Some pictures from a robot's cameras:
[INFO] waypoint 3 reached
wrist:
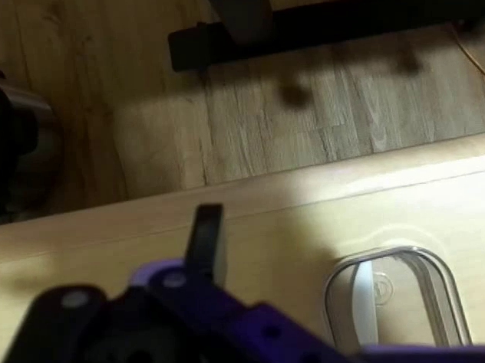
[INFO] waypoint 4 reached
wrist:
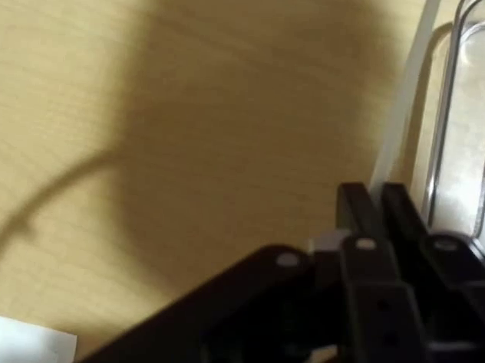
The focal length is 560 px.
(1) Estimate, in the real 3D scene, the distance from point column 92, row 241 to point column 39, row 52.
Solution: About 0.13 m.
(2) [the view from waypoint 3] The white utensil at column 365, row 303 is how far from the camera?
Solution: About 0.38 m.
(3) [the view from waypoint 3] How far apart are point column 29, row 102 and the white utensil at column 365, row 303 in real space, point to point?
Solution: About 0.88 m.
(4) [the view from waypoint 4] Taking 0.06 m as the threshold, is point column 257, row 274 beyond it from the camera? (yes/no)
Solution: Yes.
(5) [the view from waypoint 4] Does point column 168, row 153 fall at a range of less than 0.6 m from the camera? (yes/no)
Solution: Yes.
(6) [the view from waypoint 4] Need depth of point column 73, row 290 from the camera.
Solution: About 0.35 m.
